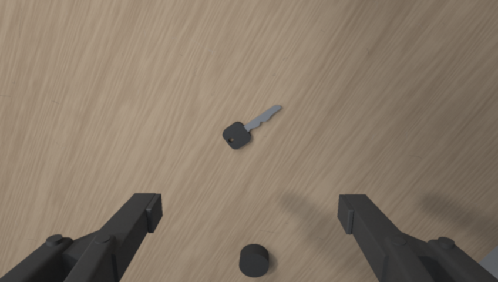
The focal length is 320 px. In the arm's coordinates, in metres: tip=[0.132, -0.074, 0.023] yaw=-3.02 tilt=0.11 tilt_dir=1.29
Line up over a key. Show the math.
Key: pixel (243, 130)
Going straight down, the gripper lands at: (256, 126)
Offset right in the picture ≈ -0.009 m
Offset up in the picture ≈ -0.002 m
Picture right, in the arm's axes = (cos(yaw), sin(yaw)) = (cos(-3.02), sin(-3.02)) = (-0.993, -0.121)
Picture up, in the arm's axes = (-sin(yaw), cos(yaw)) = (0.121, -0.993)
Move = offset right · picture right + offset up · picture up = -0.009 · (-0.993, -0.121) + (-0.002) · (0.121, -0.993) = (0.009, 0.003) m
New position = tip + move = (0.132, -0.074) + (0.009, 0.003) = (0.141, -0.071) m
Distance to move = √(0.009² + 0.003²) = 0.009 m
Lined up before the move (within 0.02 m)? 0.009 < 0.02, so yes
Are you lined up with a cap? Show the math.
Cap: pixel (253, 260)
Going straight down, the gripper lands at: (256, 126)
Offset right in the picture ≈ 0.000 m
Offset up in the picture ≈ -0.114 m
Picture right, in the arm's axes = (cos(yaw), sin(yaw)) = (cos(-3.02), sin(-3.02)) = (-0.993, -0.121)
Picture up, in the arm's axes = (-sin(yaw), cos(yaw)) = (0.121, -0.993)
Move = offset right · picture right + offset up · picture up = 0.000 · (-0.993, -0.121) + (-0.114) · (0.121, -0.993) = (-0.014, 0.113) m
New position = tip + move = (0.132, -0.074) + (-0.014, 0.113) = (0.118, 0.039) m
Distance to move = √((-0.014)² + 0.113²) = 0.114 m
Lined up (within 0.02 m)? 0.114 ≥ 0.02, so no
